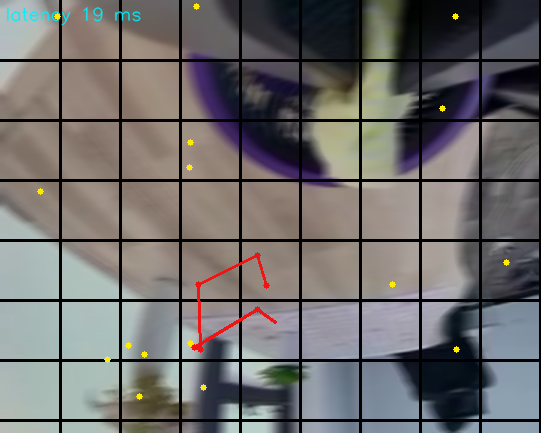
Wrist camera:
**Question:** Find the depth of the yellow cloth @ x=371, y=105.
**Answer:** 9.3cm

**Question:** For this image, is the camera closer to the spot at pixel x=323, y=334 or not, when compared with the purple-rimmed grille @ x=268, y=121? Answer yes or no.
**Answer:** no

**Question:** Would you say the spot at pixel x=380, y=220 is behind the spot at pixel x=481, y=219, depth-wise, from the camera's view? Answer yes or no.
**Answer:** no

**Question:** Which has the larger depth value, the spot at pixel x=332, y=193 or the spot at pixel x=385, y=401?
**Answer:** the spot at pixel x=385, y=401

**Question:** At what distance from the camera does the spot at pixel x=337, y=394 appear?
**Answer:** 204.9cm

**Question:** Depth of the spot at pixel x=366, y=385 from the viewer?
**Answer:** 236.7cm

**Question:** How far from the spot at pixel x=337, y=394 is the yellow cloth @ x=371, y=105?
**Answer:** 260.9cm

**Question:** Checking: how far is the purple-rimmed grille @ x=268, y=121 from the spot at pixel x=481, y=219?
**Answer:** 175.4cm

